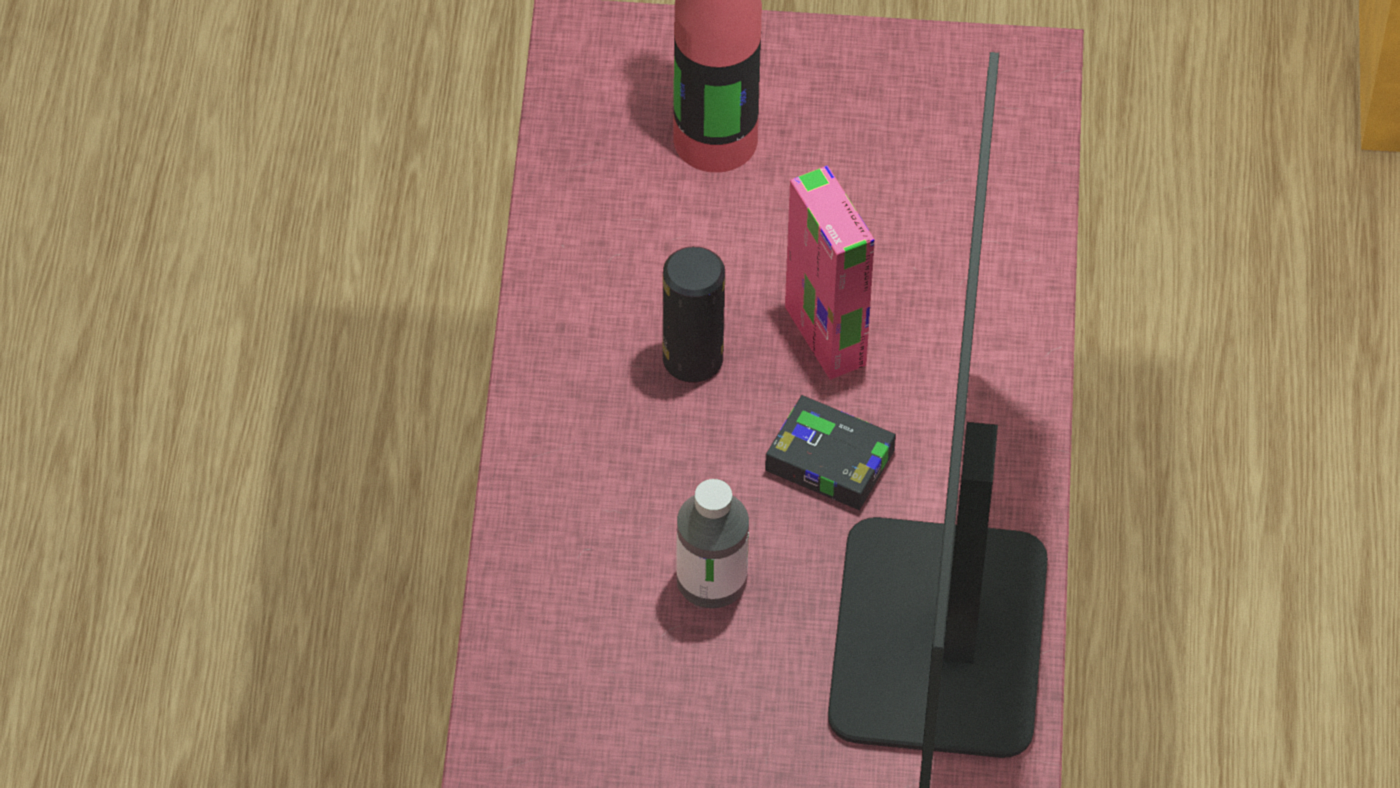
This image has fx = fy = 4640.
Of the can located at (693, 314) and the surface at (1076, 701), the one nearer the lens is the can located at (693, 314).
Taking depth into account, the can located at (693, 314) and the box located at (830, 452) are 0.17 metres apart.
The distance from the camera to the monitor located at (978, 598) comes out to 3.76 metres.
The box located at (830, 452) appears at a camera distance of 3.94 metres.
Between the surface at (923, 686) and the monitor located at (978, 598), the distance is 0.11 metres.
